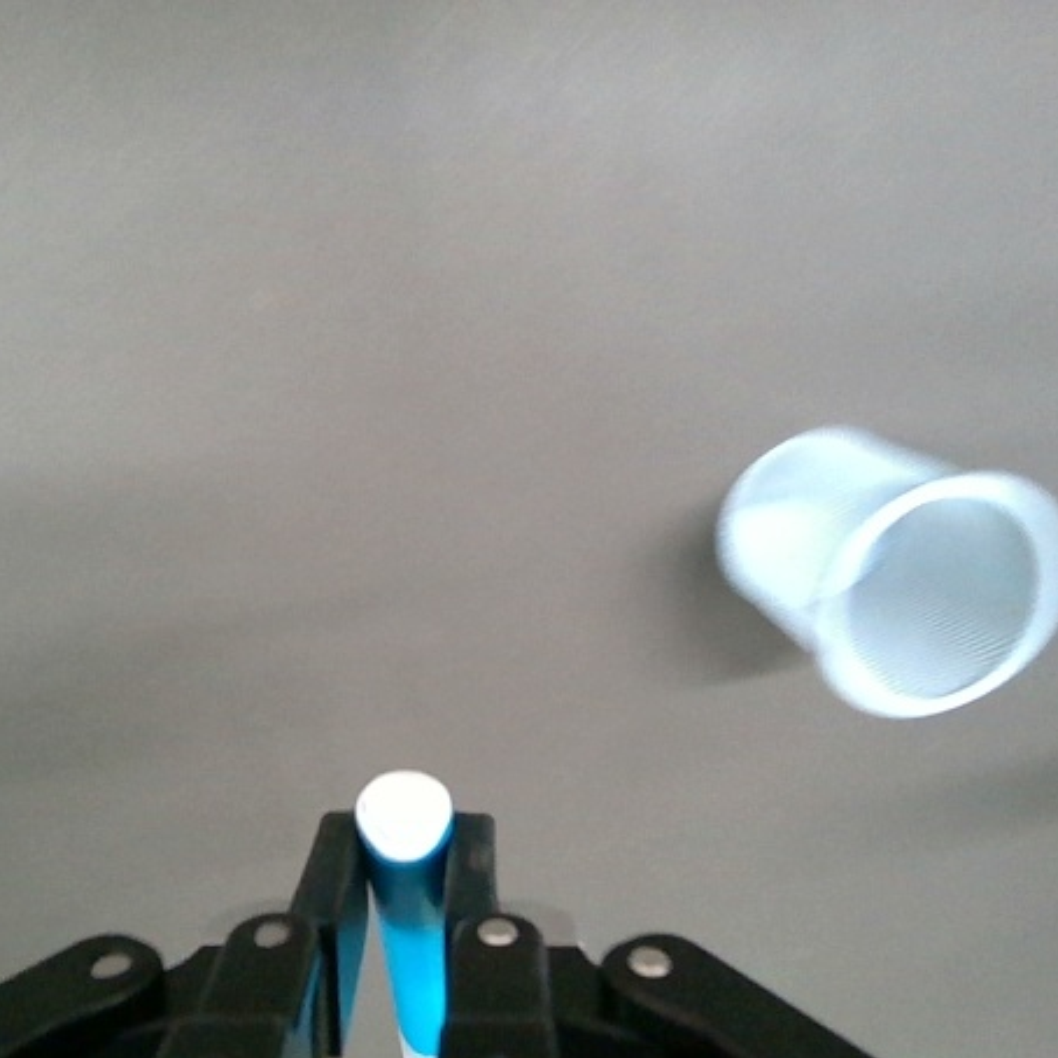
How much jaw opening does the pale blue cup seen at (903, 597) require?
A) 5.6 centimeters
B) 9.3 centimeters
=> B) 9.3 centimeters
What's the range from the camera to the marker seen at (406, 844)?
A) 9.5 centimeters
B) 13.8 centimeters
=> B) 13.8 centimeters
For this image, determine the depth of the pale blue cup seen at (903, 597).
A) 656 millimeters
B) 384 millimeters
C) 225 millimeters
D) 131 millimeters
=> B) 384 millimeters
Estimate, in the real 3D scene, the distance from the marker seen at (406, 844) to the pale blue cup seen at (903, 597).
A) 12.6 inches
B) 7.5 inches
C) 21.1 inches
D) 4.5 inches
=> A) 12.6 inches
